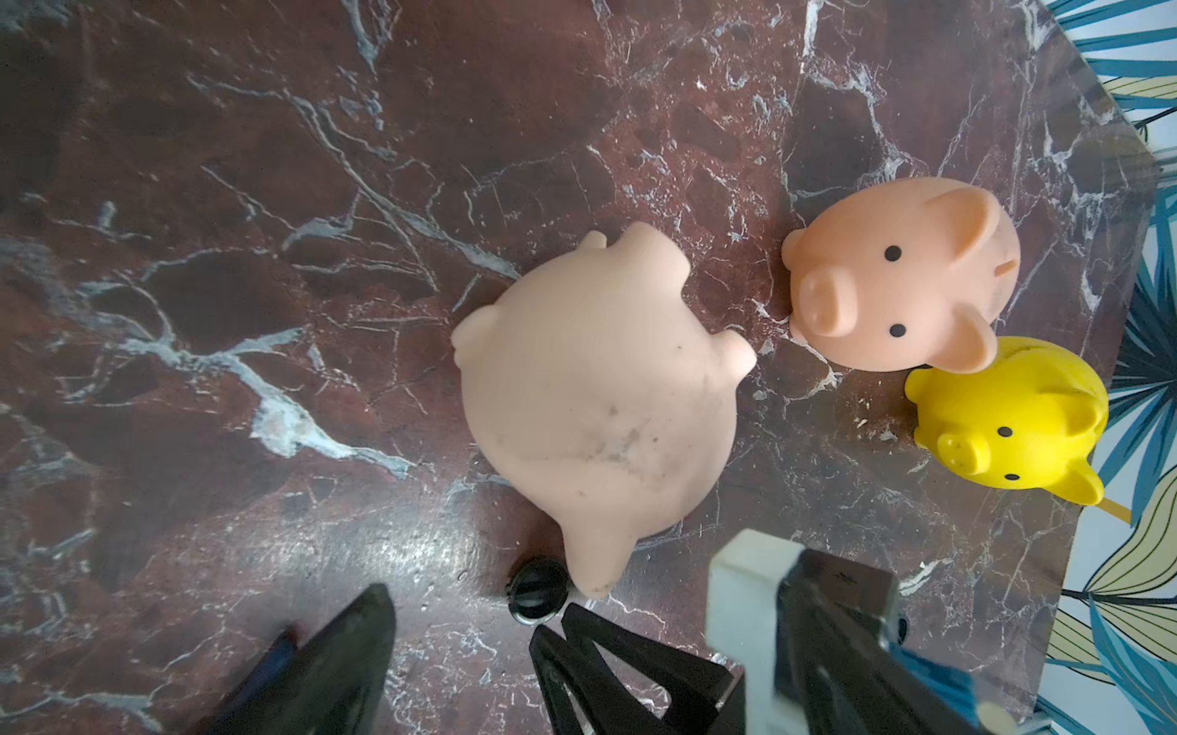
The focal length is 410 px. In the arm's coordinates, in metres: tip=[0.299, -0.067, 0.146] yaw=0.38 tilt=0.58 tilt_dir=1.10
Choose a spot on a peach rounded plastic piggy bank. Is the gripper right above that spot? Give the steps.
Peach rounded plastic piggy bank: at (901, 266)
Spot straight below the gripper: (474, 447)
Error right in the image ≈ 0.193 m
Error up in the image ≈ 0.084 m
Image right, in the arm's axes = (cos(yaw), sin(yaw)) = (cos(0.38), sin(0.38)) = (0.929, 0.371)
Image up, in the arm's axes = (-sin(yaw), cos(yaw)) = (-0.371, 0.929)
Move = error right × image right + error up × image up = 0.193 × (0.929, 0.371) + 0.084 × (-0.371, 0.929) = (0.148, 0.150) m
Goal = tip + move = (0.299, -0.067) + (0.148, 0.150) = (0.447, 0.083) m
Length of the move = √(0.148² + 0.150²) = 0.211 m
Lined up (within 0.02 m)? 0.211 ≥ 0.02, so no
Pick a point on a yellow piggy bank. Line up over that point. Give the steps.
Yellow piggy bank: at (1011, 422)
Spot straight below the gripper: (474, 447)
Error right in the image ≈ 0.350 m
Error up in the image ≈ -0.007 m (measured in the arm's xy plane; from this camera angle, the point appears above the landing spot)
Image right, in the arm's axes = (cos(yaw), sin(yaw)) = (cos(0.38), sin(0.38)) = (0.929, 0.371)
Image up, in the arm's axes = (-sin(yaw), cos(yaw)) = (-0.371, 0.929)
Move = error right × image right + error up × image up = 0.350 × (0.929, 0.371) + (-0.007) × (-0.371, 0.929) = (0.328, 0.123) m
Goal = tip + move = (0.299, -0.067) + (0.328, 0.123) = (0.627, 0.056) m
Length of the move = √(0.328² + 0.123²) = 0.350 m
Lined up before moving (within 0.02 m)? 0.350 ≥ 0.02, so no
